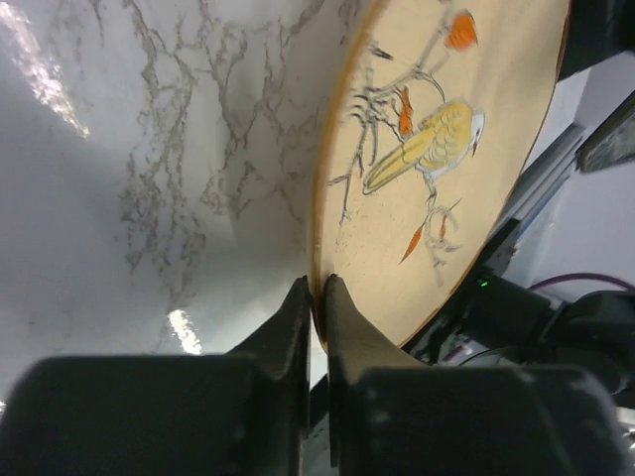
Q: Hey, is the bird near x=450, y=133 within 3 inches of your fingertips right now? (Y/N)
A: N
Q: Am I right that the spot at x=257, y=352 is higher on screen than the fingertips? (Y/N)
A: N
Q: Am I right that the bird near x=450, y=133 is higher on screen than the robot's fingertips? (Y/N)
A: Y
